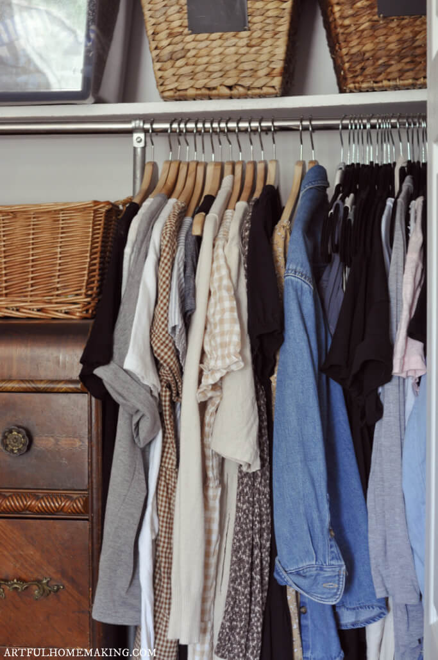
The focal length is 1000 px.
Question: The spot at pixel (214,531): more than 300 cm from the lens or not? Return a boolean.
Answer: False

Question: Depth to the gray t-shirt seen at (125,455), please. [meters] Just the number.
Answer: 1.721

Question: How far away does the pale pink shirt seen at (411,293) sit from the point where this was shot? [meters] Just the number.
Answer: 1.624

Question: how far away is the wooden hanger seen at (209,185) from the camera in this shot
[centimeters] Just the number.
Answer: 191.7

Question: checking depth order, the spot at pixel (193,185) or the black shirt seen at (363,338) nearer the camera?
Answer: black shirt seen at (363,338)

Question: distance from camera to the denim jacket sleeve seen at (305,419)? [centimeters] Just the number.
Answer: 162.3

